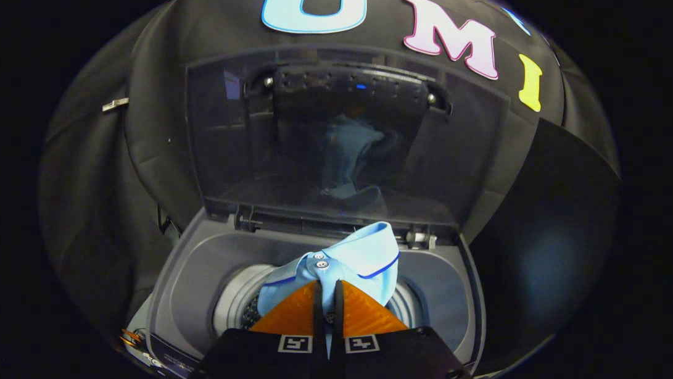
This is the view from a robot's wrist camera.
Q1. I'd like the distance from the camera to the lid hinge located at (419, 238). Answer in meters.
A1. The lid hinge located at (419, 238) sits about 0.228 m away.

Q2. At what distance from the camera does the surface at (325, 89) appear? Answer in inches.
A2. 6.1 in or so.

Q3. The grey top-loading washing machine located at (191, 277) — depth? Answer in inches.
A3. Approximately 6.5 in.

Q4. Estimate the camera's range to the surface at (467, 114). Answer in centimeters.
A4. Its depth is about 16.5 cm.

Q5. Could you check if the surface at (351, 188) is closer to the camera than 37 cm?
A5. yes

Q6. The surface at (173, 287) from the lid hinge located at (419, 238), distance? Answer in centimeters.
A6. It comes to 29.7 cm.

